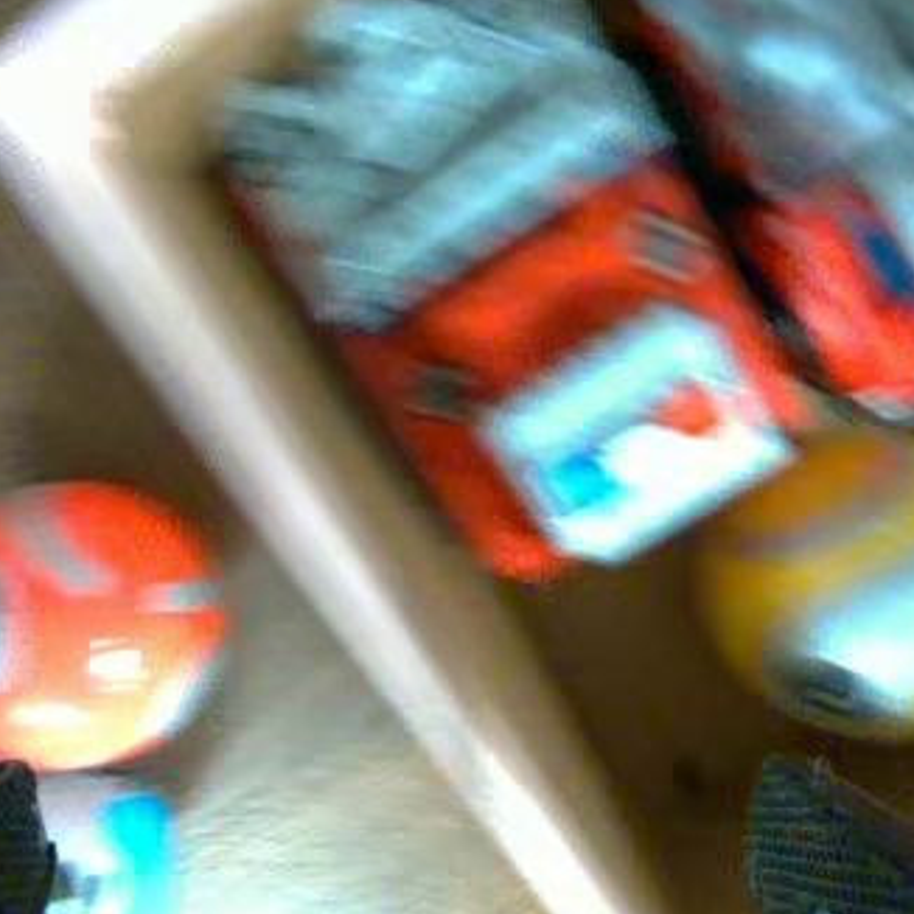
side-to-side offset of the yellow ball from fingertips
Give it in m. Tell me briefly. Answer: Just about 0.080 m right.
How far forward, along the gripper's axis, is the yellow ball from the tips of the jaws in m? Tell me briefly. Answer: 0.063 m.
